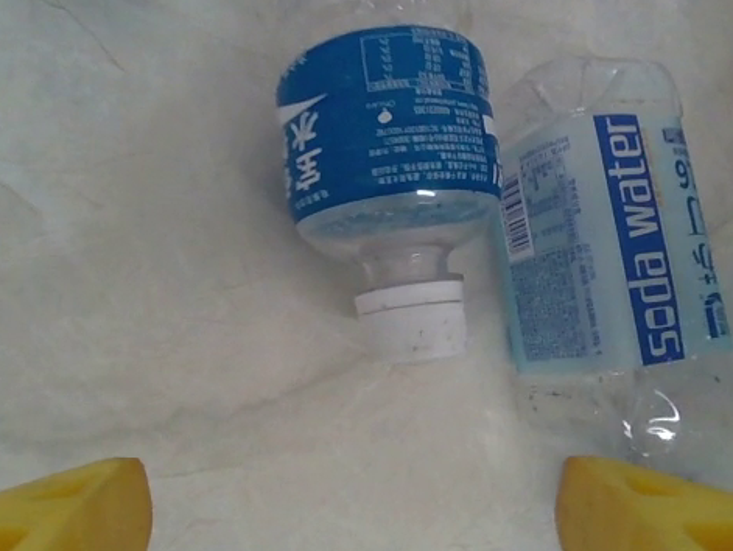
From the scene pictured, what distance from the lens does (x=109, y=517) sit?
78mm

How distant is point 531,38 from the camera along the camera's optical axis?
25.6 cm

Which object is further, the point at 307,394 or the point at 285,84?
the point at 307,394

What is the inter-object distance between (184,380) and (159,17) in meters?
0.12

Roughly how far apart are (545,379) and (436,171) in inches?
4.20

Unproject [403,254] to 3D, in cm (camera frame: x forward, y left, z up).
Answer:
(16.7, -1.0, 0.6)

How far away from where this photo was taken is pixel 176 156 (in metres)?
0.20

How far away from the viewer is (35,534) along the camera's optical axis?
67 mm

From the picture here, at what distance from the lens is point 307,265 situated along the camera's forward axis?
0.20m

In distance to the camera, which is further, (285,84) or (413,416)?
(413,416)

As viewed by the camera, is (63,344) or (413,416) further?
(413,416)

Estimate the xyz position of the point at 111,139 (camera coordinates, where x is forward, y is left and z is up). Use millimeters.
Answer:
(191, 81, 43)

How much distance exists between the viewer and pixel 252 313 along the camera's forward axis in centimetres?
19.6

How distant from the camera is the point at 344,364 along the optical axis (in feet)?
0.67

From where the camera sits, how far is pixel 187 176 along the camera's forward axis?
197mm

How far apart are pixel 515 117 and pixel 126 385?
15.0 centimetres

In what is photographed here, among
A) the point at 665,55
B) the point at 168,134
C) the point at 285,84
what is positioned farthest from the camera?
the point at 665,55

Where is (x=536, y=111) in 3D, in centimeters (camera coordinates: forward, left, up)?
(19.4, -5.4, 5.2)

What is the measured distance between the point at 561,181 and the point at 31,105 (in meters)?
0.17

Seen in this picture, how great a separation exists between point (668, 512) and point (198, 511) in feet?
0.47

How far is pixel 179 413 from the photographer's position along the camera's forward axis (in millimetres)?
184

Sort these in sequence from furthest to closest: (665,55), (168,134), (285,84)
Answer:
1. (665,55)
2. (168,134)
3. (285,84)

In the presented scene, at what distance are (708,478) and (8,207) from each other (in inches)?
9.32
